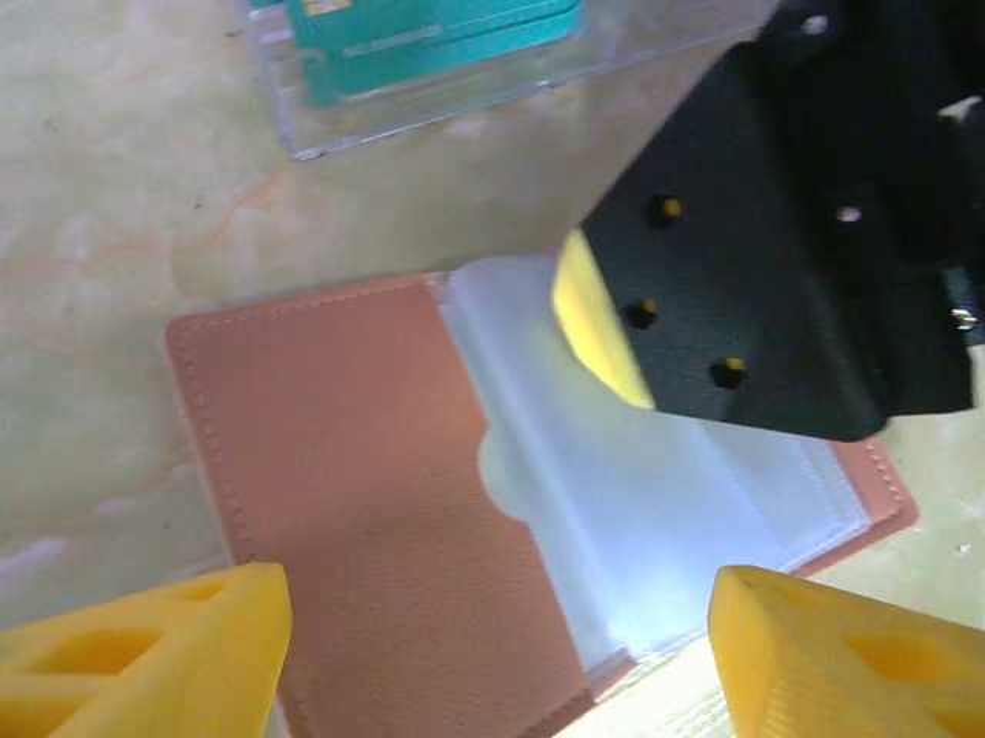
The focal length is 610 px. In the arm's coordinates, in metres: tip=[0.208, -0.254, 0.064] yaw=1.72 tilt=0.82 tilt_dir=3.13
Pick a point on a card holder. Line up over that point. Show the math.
Card holder: pixel (333, 408)
Where the gripper would land: (469, 556)
Error right in the image ≈ -0.032 m
Error up in the image ≈ 0.032 m
Image right, in the arm's axes = (cos(yaw), sin(yaw)) = (cos(1.72), sin(1.72)) = (-0.149, 0.989)
Image up, in the arm's axes = (-sin(yaw), cos(yaw)) = (-0.989, -0.149)
Move = error right × image right + error up × image up = -0.032 × (-0.149, 0.989) + 0.032 × (-0.989, -0.149) = (-0.027, -0.036) m
Goal = tip + move = (0.208, -0.254) + (-0.027, -0.036) = (0.181, -0.290) m
Distance to move = √((-0.027)² + (-0.036)²) = 0.045 m
Lined up before moving (within 0.02 m)? 0.045 ≥ 0.02, so no
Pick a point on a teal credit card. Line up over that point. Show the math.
Teal credit card: pixel (360, 46)
Where the gripper would land: (469, 556)
Error right in the image ≈ -0.033 m
Error up in the image ≈ 0.126 m
Image right, in the arm's axes = (cos(yaw), sin(yaw)) = (cos(1.72), sin(1.72)) = (-0.149, 0.989)
Image up, in the arm's axes = (-sin(yaw), cos(yaw)) = (-0.989, -0.149)
Move = error right × image right + error up × image up = -0.033 × (-0.149, 0.989) + 0.126 × (-0.989, -0.149) = (-0.120, -0.051) m
Goal = tip + move = (0.208, -0.254) + (-0.120, -0.051) = (0.088, -0.305) m
Distance to move = √((-0.120)² + (-0.051)²) = 0.130 m
Lined up before moving (within 0.02 m)? 0.130 ≥ 0.02, so no
